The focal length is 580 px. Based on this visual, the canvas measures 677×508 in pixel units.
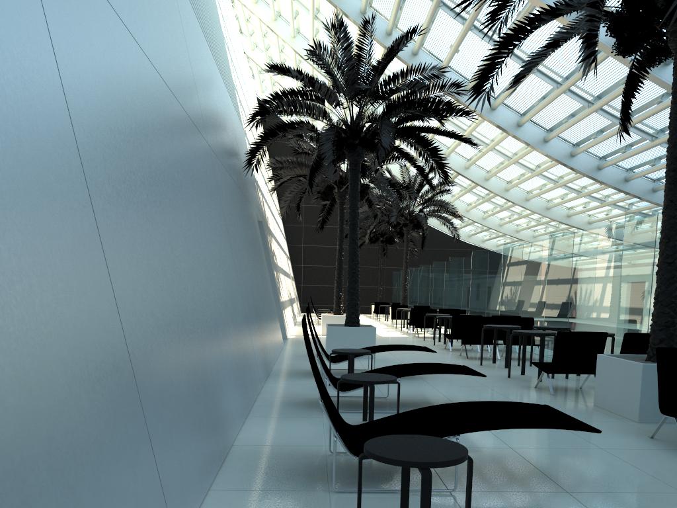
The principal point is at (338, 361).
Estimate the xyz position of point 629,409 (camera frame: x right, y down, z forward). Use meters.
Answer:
(3.24, 0.53, 6.42)

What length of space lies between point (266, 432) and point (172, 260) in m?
1.98

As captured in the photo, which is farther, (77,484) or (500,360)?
(500,360)

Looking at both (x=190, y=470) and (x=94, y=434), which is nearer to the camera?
(x=94, y=434)

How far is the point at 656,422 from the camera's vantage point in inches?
246

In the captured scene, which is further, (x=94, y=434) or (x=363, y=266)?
(x=363, y=266)

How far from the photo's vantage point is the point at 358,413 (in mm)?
6396

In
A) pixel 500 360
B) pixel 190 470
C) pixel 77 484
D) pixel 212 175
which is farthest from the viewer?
pixel 500 360

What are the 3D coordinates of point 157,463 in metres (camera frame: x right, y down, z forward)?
(-0.91, 0.51, 2.90)

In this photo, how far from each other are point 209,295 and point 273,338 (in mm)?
6111

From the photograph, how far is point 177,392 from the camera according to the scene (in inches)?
140

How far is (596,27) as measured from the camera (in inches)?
206

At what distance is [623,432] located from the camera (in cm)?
579

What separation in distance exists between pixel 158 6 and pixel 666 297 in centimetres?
629

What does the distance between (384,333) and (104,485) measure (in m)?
17.6

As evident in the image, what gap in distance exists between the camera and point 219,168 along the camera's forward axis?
26.7ft

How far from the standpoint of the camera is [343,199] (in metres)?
17.5

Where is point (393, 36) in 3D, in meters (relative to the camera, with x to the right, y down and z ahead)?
(1.62, -9.69, 17.17)

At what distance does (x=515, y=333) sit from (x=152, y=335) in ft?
23.7

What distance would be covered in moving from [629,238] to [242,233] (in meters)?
6.11

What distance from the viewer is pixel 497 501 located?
3766mm

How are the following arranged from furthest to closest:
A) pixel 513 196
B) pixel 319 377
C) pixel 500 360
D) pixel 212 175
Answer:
pixel 513 196 → pixel 500 360 → pixel 212 175 → pixel 319 377

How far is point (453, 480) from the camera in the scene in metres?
4.16
